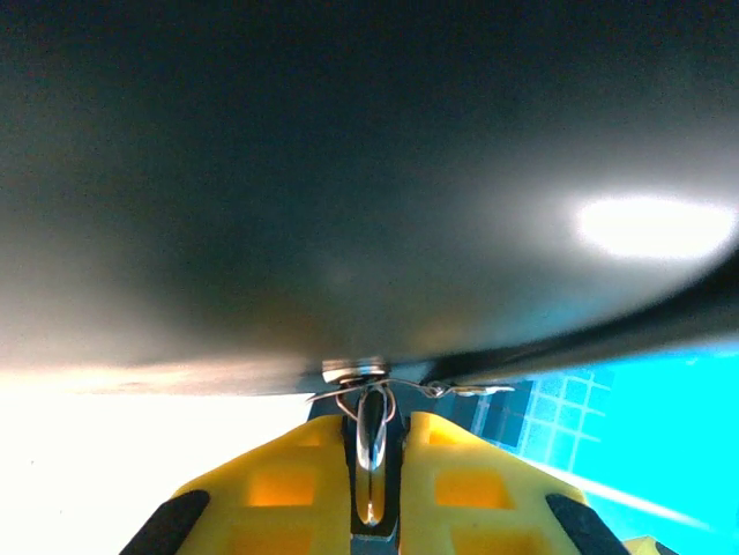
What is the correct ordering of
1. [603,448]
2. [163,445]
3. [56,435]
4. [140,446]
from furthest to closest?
[603,448]
[163,445]
[140,446]
[56,435]

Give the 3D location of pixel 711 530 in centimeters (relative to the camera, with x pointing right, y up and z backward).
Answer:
(46.7, -34.5, -60.8)

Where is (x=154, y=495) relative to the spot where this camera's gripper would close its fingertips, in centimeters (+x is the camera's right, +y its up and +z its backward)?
(-10.2, -6.8, -11.5)

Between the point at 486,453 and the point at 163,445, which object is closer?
the point at 486,453

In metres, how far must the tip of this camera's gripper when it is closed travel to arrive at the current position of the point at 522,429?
0.634

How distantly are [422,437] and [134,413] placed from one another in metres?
0.139

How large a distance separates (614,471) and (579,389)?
0.398 ft

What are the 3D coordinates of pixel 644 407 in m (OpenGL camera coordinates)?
(0.402, -0.190, -0.649)

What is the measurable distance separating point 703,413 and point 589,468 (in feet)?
0.604

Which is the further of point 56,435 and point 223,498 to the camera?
point 56,435

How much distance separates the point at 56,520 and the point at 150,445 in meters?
0.049

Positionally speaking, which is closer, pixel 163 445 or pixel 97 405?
pixel 97 405

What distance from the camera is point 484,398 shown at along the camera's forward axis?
26.32 inches

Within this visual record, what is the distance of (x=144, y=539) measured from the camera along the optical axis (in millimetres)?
52

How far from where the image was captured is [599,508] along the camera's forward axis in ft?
2.052

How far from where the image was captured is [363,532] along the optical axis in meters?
0.074

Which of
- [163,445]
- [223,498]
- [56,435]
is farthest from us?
[163,445]

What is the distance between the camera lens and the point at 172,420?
0.676 ft

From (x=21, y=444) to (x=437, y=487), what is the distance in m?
0.118

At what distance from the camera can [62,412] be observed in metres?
0.132

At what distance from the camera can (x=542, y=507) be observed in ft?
0.191

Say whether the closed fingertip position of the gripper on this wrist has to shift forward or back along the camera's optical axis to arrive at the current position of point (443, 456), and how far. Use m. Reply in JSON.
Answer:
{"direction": "back", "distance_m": 0.020}

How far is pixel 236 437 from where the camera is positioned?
30.9 cm

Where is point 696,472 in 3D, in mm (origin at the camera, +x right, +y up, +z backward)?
(461, -275, -626)

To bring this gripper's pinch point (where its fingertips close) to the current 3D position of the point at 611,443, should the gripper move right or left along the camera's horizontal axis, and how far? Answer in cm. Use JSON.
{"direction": "right", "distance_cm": 34.8}

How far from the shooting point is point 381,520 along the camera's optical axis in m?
0.075
